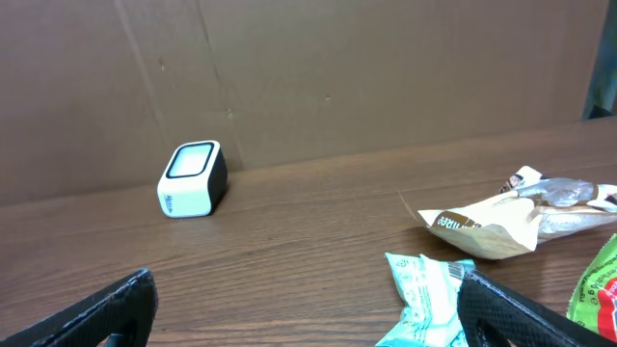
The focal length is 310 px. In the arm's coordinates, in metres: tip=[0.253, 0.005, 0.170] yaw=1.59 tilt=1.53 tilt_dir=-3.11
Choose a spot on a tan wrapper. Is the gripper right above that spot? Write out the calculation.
Tan wrapper: pixel (501, 217)
Where the gripper would land: below the image
Gap right in the image ≈ 0.158 m
Gap up in the image ≈ 0.164 m
Image right, in the arm's axes = (cos(yaw), sin(yaw)) = (cos(1.59), sin(1.59)) = (-0.019, 1.000)
Image up, in the arm's axes = (-sin(yaw), cos(yaw)) = (-1.000, -0.019)
Move = gap right × image right + gap up × image up = 0.158 × (-0.019, 1.000) + 0.164 × (-1.000, -0.019) = (-0.167, 0.155) m
Goal = tip + move = (0.253, 0.005) + (-0.167, 0.155) = (0.086, 0.160) m
Length of the move = √((-0.167)² + 0.155²) = 0.228 m
Lined up (within 0.02 m)? 0.228 ≥ 0.02, so no
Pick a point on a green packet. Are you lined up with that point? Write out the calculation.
Green packet: pixel (598, 290)
Where the gripper would land: below the image
Gap right in the image ≈ 0.174 m
Gap up in the image ≈ 0.079 m
Image right, in the arm's axes = (cos(yaw), sin(yaw)) = (cos(1.59), sin(1.59)) = (-0.019, 1.000)
Image up, in the arm's axes = (-sin(yaw), cos(yaw)) = (-1.000, -0.019)
Move = gap right × image right + gap up × image up = 0.174 × (-0.019, 1.000) + 0.079 × (-1.000, -0.019) = (-0.082, 0.172) m
Goal = tip + move = (0.253, 0.005) + (-0.082, 0.172) = (0.171, 0.177) m
Length of the move = √((-0.082)² + 0.172²) = 0.191 m
Lined up (within 0.02 m)? 0.191 ≥ 0.02, so no
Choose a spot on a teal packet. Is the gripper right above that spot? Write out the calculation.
Teal packet: pixel (424, 290)
Where the gripper would land: below the image
Gap right in the image ≈ 0.076 m
Gap up in the image ≈ 0.123 m
Image right, in the arm's axes = (cos(yaw), sin(yaw)) = (cos(1.59), sin(1.59)) = (-0.019, 1.000)
Image up, in the arm's axes = (-sin(yaw), cos(yaw)) = (-1.000, -0.019)
Move = gap right × image right + gap up × image up = 0.076 × (-0.019, 1.000) + 0.123 × (-1.000, -0.019) = (-0.124, 0.074) m
Goal = tip + move = (0.253, 0.005) + (-0.124, 0.074) = (0.129, 0.079) m
Length of the move = √((-0.124)² + 0.074²) = 0.144 m
Lined up (within 0.02 m)? 0.144 ≥ 0.02, so no
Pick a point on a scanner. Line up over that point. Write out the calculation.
Scanner: pixel (194, 180)
Where the gripper would land: below the image
Gap right in the image ≈ -0.203 m
Gap up in the image ≈ 0.363 m
Image right, in the arm's axes = (cos(yaw), sin(yaw)) = (cos(1.59), sin(1.59)) = (-0.019, 1.000)
Image up, in the arm's axes = (-sin(yaw), cos(yaw)) = (-1.000, -0.019)
Move = gap right × image right + gap up × image up = -0.203 × (-0.019, 1.000) + 0.363 × (-1.000, -0.019) = (-0.359, -0.210) m
Goal = tip + move = (0.253, 0.005) + (-0.359, -0.210) = (-0.106, -0.205) m
Length of the move = √((-0.359)² + (-0.210)²) = 0.416 m
Lined up already (within 0.02 m)? 0.416 ≥ 0.02, so no
